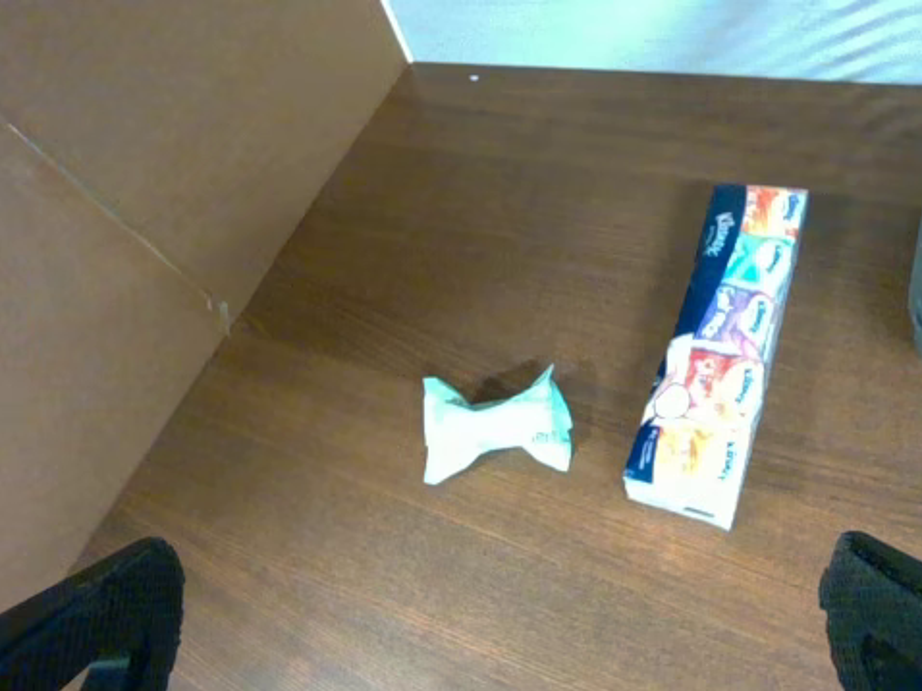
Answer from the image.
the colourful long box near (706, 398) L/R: Right
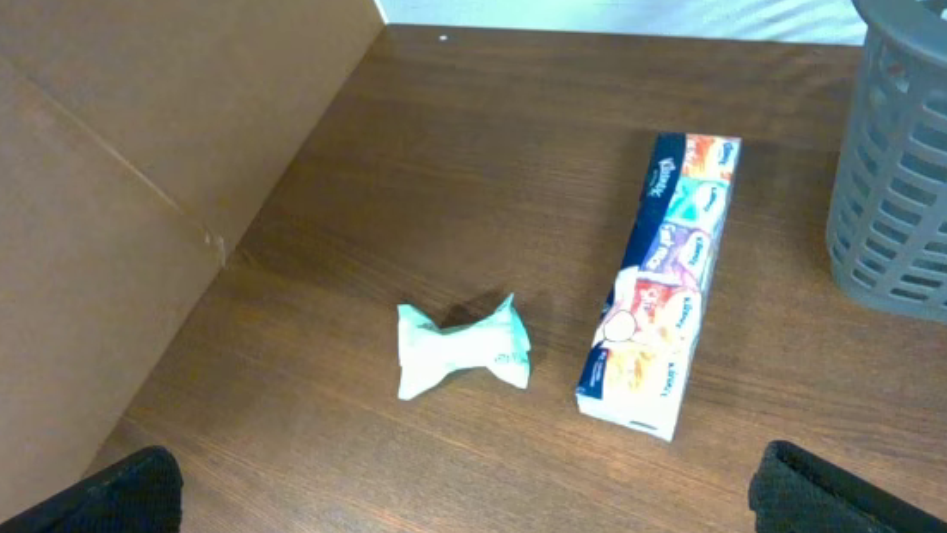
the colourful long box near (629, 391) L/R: Right
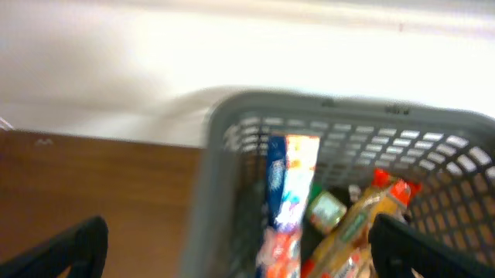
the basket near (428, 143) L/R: Right
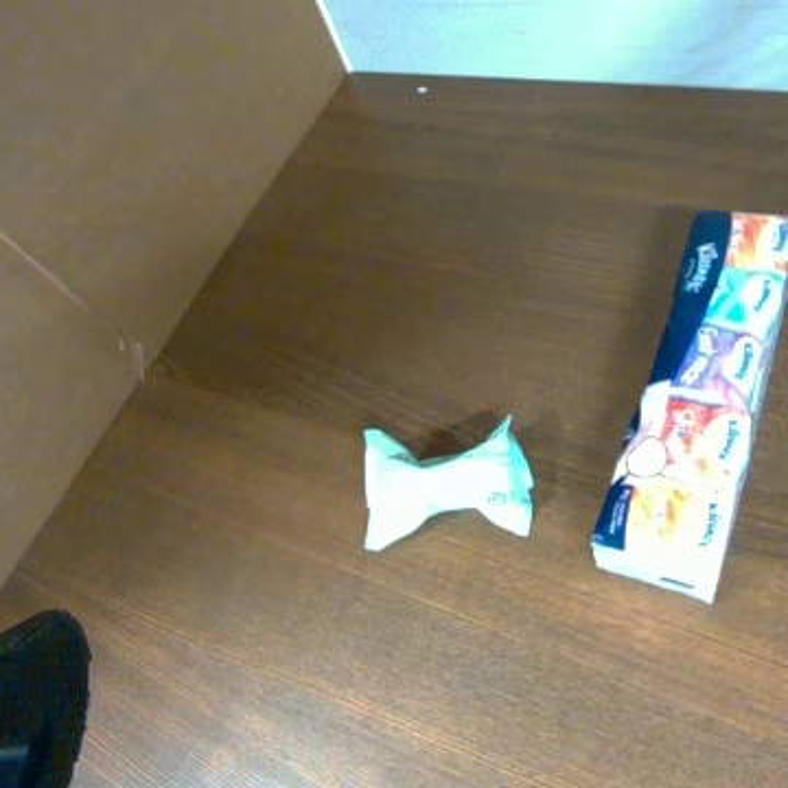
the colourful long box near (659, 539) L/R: Right
